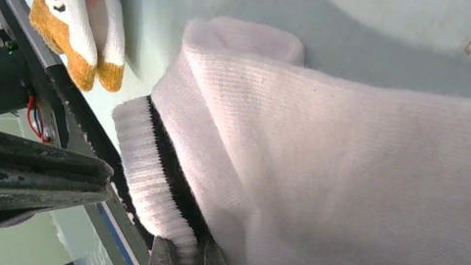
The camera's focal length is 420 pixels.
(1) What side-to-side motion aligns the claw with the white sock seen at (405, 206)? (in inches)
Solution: Right: 1.5 in
